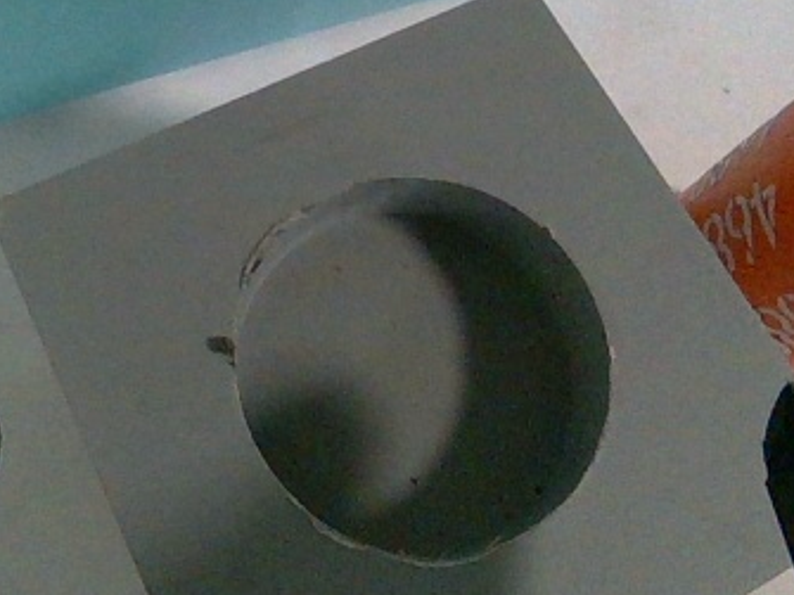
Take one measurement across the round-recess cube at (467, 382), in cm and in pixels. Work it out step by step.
True size ≈ 8.8 cm
Endpoints: (122, 528), (727, 273)
Size in the image = √((727 − 122)² + (528 − 273)²) = 657 px
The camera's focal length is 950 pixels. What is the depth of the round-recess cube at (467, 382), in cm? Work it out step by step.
Depth = focal length × true size / size in the image = 950 × 8.8 / 657 = 12.7 cm
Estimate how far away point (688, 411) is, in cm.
12.2
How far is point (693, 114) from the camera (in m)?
0.23
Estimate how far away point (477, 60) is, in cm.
14.1
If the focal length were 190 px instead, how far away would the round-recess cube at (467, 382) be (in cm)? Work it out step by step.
Depth = focal length × true size / size in the image = 190 × 8.8 / 657 = 2.5 cm
